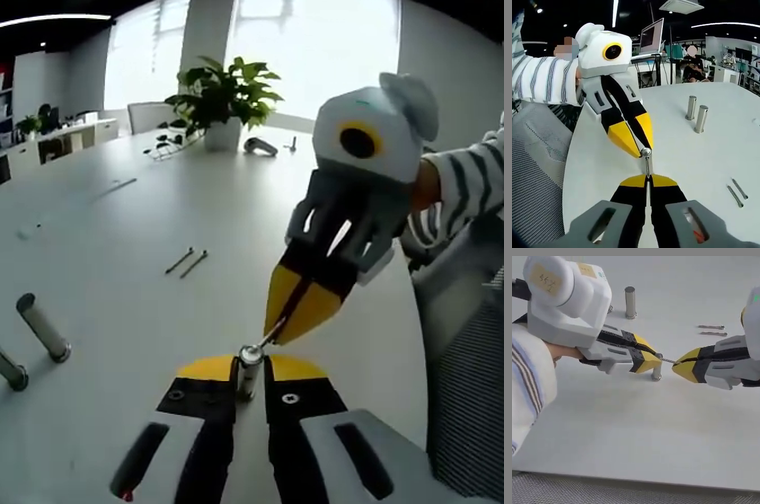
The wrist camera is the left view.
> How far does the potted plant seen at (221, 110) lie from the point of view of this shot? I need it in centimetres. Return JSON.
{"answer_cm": 66.2}
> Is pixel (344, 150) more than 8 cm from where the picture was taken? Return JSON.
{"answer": true}
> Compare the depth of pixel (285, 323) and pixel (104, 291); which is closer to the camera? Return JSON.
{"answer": "pixel (285, 323)"}
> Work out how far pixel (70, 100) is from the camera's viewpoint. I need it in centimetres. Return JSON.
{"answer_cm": 304.6}
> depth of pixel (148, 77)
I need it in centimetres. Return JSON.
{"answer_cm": 244.7}
